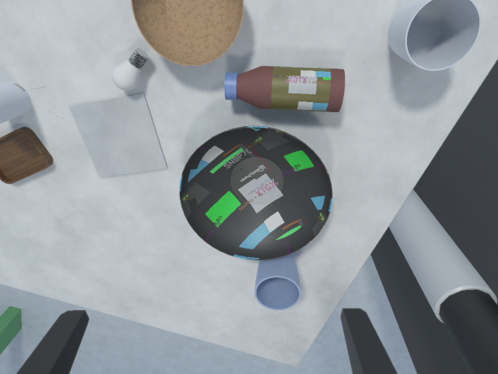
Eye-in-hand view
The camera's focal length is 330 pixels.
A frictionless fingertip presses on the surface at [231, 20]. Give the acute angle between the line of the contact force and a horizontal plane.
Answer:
Around 39 degrees
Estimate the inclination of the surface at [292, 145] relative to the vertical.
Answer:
Around 47 degrees
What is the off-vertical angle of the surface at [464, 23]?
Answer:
Around 3 degrees
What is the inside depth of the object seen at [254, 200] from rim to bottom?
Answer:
Around 2 inches
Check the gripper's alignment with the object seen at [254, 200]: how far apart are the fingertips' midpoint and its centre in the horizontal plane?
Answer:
Around 5 inches
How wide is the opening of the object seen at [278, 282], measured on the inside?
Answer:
Around 2 inches
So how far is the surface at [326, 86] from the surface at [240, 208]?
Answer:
Around 8 inches
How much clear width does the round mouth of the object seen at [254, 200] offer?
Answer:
Around 7 inches
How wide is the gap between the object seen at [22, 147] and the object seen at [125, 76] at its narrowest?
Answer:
Around 6 inches
